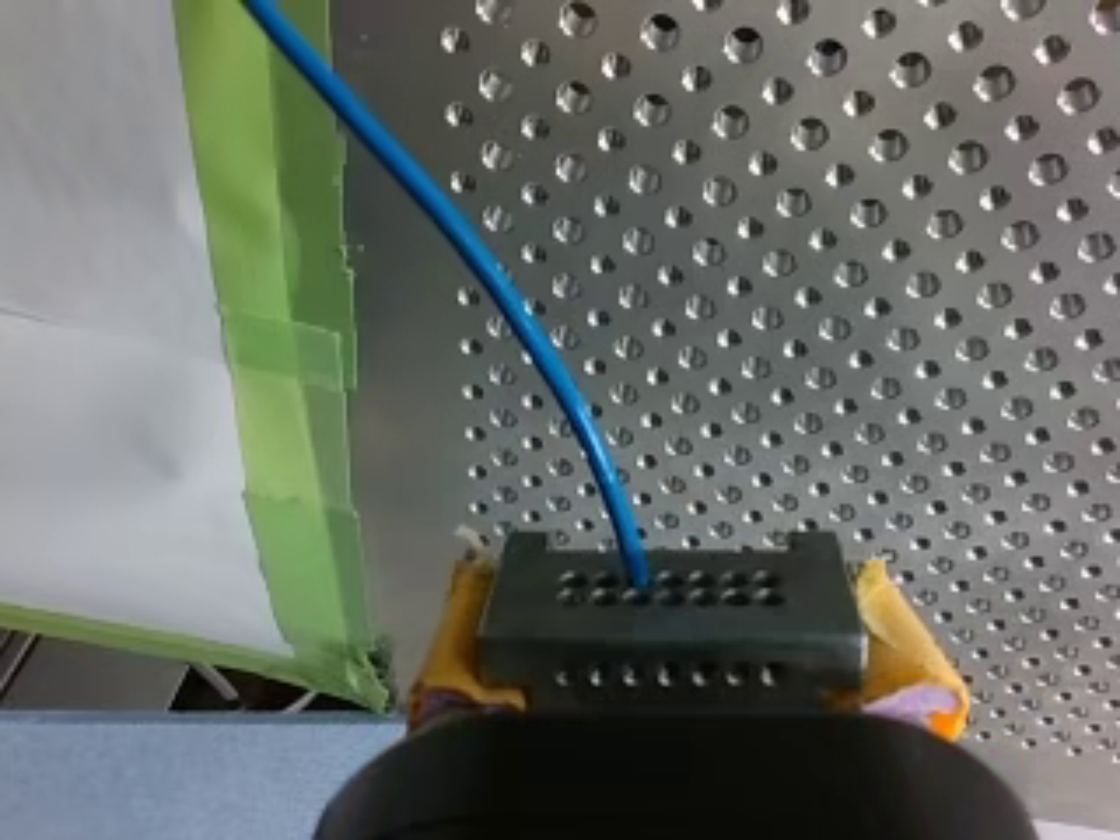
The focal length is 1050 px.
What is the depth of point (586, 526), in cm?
39.4
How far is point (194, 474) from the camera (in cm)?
40.1
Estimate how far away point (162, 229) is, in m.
0.319
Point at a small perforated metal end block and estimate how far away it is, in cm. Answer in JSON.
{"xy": [736, 638], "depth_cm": 10.9}
